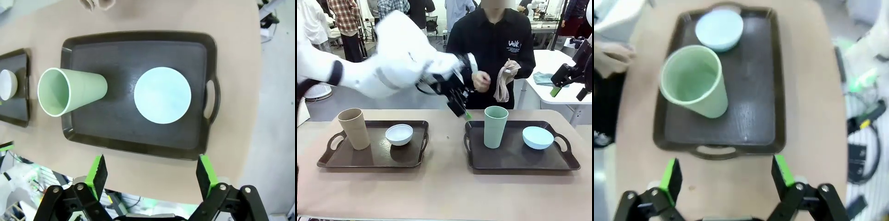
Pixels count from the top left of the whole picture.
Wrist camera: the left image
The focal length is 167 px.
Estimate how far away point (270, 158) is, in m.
1.195
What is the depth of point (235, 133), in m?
0.365
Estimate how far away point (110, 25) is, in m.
0.373
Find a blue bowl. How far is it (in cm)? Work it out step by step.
Location: (162, 95)
Edge pixels: (134, 95), (191, 95)
Span in the image = 191 - 134 = 57 px
Actual span ≈ 11.3 cm
Distance from the camera = focal length · actual span / span in the image = 167 · 11.3 / 57 = 33.1 cm
